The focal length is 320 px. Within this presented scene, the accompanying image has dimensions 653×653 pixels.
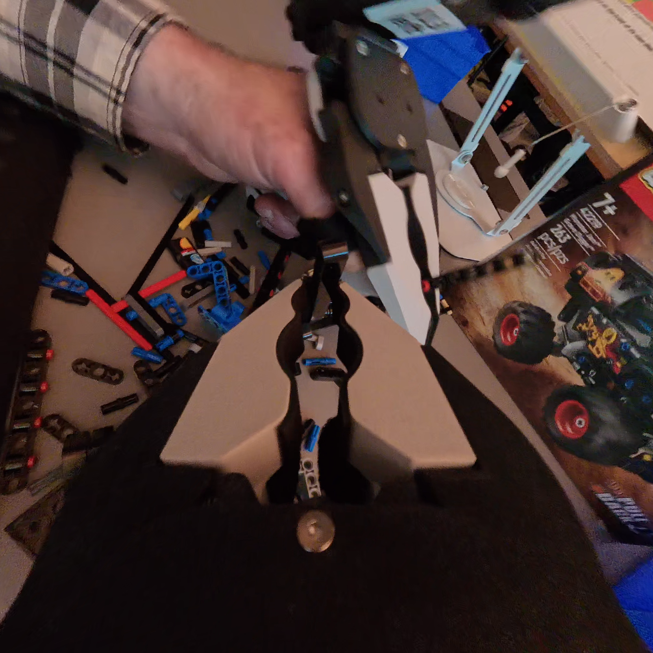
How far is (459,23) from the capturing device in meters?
0.130

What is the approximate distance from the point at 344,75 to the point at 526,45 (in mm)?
324

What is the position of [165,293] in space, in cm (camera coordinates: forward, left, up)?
(18.9, 9.8, 2.2)

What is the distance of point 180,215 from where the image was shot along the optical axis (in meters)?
0.220

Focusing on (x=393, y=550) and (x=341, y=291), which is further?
(x=341, y=291)

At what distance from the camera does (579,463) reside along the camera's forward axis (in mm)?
286

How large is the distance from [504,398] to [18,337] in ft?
1.160

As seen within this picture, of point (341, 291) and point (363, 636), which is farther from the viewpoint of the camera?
point (341, 291)

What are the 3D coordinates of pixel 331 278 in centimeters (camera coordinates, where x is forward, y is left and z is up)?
(13.6, -0.1, 2.2)

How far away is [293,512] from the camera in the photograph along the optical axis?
5.3cm

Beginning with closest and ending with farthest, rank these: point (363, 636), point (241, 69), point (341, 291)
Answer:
point (363, 636) → point (341, 291) → point (241, 69)

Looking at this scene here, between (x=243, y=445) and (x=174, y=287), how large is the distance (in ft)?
0.537

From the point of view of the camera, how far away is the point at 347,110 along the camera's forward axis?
12.9 cm

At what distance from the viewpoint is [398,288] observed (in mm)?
159

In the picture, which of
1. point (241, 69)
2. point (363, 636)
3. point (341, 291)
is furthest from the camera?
point (241, 69)

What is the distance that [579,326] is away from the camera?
0.808ft

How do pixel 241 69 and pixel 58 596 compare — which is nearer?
pixel 58 596

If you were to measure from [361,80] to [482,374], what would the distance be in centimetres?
26.5

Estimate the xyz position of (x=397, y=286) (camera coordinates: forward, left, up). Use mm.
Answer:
(159, -35, 21)

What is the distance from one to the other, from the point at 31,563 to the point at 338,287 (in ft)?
0.533

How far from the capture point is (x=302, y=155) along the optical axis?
0.143 meters

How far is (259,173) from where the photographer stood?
0.157 m

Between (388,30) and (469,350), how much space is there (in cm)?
25.8
